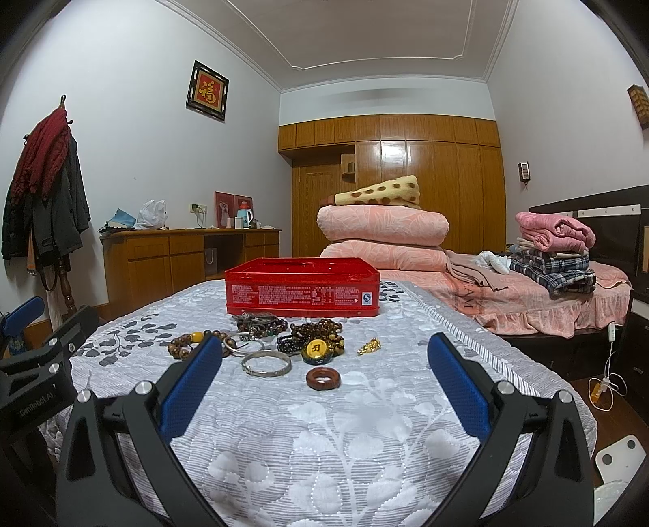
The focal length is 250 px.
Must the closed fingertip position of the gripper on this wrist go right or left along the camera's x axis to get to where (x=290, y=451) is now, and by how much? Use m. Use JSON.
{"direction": "left", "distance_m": 0.022}

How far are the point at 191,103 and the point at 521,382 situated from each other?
10.007 ft

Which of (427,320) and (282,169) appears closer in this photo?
(427,320)

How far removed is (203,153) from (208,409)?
112.55 inches

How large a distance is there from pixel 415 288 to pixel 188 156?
2552 mm

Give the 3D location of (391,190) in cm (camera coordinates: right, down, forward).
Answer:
(32.6, -37.4, 116.8)

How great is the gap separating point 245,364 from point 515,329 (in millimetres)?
998

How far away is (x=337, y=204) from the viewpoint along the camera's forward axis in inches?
49.34

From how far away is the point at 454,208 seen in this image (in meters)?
3.114

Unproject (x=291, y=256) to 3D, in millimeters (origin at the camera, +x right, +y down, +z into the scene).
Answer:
(-602, -171, 4465)

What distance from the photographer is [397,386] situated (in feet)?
0.606

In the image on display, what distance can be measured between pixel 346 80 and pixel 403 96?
102.0cm

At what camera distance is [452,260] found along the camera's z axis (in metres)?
1.110

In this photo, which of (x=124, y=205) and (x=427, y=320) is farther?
(x=124, y=205)

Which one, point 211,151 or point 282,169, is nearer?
point 211,151

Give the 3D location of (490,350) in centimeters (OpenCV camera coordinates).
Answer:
(18.3, 9.4, 22.2)

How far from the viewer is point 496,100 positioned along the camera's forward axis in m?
2.485

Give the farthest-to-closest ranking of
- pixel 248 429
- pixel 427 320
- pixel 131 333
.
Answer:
pixel 427 320, pixel 131 333, pixel 248 429

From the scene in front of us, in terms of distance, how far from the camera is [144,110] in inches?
57.14

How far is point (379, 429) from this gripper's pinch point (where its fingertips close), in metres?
0.076

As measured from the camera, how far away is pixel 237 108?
270.0cm

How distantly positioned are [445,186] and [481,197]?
563 mm

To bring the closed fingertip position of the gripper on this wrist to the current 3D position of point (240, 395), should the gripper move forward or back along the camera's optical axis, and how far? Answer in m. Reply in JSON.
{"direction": "forward", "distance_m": 0.041}

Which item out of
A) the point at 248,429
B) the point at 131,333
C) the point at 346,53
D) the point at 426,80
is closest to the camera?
the point at 248,429

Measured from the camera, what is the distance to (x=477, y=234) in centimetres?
304.1

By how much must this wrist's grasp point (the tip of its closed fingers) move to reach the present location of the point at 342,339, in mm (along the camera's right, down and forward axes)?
(17, 41, 126)

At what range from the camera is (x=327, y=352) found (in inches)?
9.46
